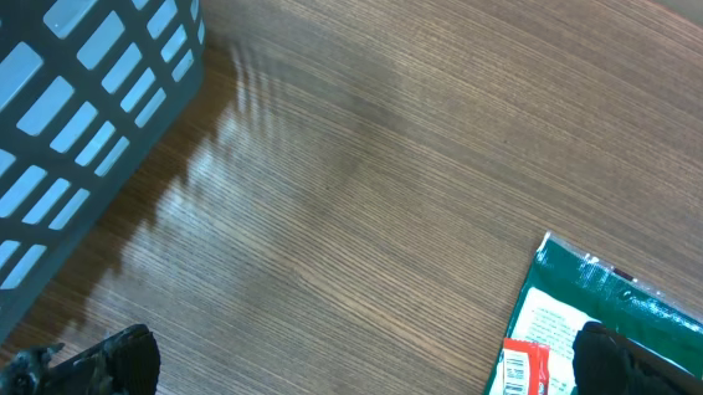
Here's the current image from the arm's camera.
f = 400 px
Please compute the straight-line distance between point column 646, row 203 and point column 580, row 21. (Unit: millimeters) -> 170mm.
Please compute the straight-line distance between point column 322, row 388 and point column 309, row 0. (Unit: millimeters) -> 300mm.
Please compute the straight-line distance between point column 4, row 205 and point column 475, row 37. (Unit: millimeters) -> 333mm.
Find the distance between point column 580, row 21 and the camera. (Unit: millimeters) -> 353mm.
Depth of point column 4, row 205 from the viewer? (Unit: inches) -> 7.1in.
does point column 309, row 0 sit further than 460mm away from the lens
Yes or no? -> No.
